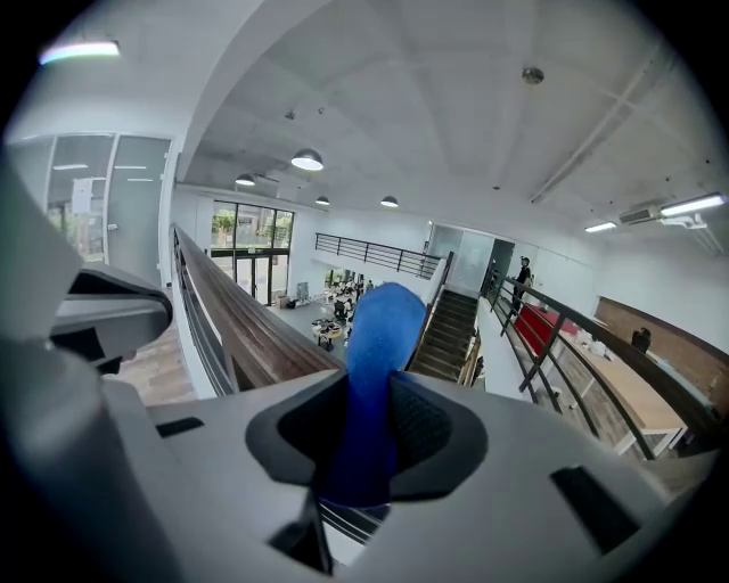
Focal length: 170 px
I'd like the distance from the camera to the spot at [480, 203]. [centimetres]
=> 452.8
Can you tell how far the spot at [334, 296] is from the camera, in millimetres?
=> 10152
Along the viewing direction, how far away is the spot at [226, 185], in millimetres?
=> 4253
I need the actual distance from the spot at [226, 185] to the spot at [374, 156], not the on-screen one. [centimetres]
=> 488.6
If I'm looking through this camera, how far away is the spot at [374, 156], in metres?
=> 4.161
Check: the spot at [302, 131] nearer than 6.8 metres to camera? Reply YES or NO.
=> YES.
